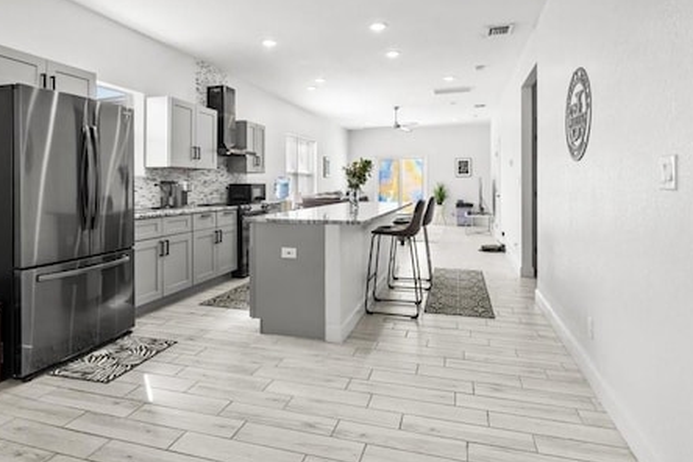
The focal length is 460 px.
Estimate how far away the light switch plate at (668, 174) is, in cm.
171.0
